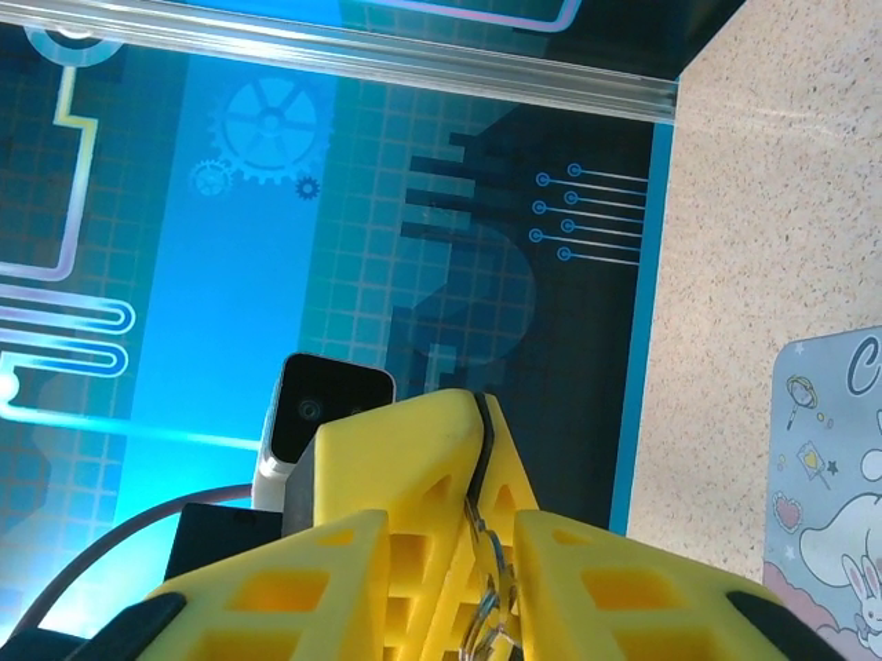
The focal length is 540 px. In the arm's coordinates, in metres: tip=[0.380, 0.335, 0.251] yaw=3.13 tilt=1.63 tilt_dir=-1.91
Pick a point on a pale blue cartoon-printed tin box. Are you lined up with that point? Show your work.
Pale blue cartoon-printed tin box: at (822, 568)
Where the gripper would land if lowered straight down: (451, 536)
Gap right in the picture ≈ -0.048 m (measured parallel to the ground, though from here the point appears right of the landing spot)
Gap up in the picture ≈ 0.117 m (measured parallel to the ground, though from here the point appears below the landing spot)
Picture right, in the arm's axes = (cos(yaw), sin(yaw)) = (cos(3.13), sin(3.13)) = (-1.000, 0.012)
Picture up, in the arm's axes = (-sin(yaw), cos(yaw)) = (-0.012, -1.000)
Move = gap right × picture right + gap up × picture up = -0.048 × (-1.000, 0.012) + 0.117 × (-0.012, -1.000) = (0.047, -0.118) m
New position = tip + move = (0.380, 0.335) + (0.047, -0.118) = (0.427, 0.217) m
Distance to move = √(0.047² + (-0.118)²) = 0.127 m
Lined up (within 0.02 m)? 0.127 ≥ 0.02, so no
